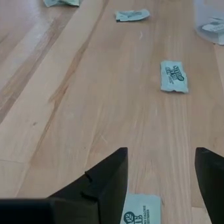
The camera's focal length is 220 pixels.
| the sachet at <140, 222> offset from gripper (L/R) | 0.4 inches left |
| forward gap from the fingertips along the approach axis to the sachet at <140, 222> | 1.3 inches |
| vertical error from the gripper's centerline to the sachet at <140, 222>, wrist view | 3.1 inches down |
